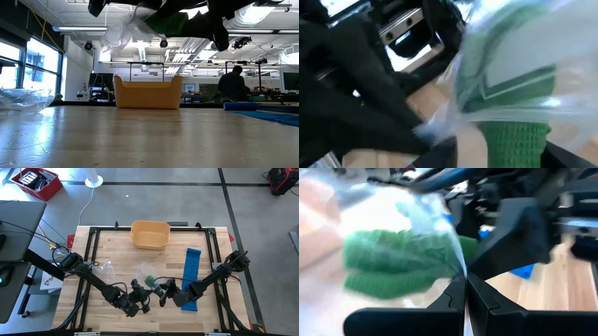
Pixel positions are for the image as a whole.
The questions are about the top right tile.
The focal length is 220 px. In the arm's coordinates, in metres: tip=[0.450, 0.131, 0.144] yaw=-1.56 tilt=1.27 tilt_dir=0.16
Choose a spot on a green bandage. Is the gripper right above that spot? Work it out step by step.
Green bandage: pixel (515, 167)
Spot straight below the gripper: (496, 143)
Error right in the picture ≈ 0.010 m
Error up in the picture ≈ -0.025 m
Picture right, in the arm's axes = (cos(yaw), sin(yaw)) = (cos(-1.56), sin(-1.56)) = (0.011, -1.000)
Picture up, in the arm's axes = (-sin(yaw), cos(yaw)) = (1.000, 0.011)
Move = error right · picture right + error up · picture up = 0.010 · (0.011, -1.000) + (-0.025) · (1.000, 0.011) = (-0.025, -0.010) m
Goal = tip + move = (0.450, 0.131) + (-0.025, -0.010) = (0.425, 0.121) m
Length of the move = √((-0.025)² + (-0.010)²) = 0.027 m
Lined up (within 0.02 m)? 0.027 ≥ 0.02, so no
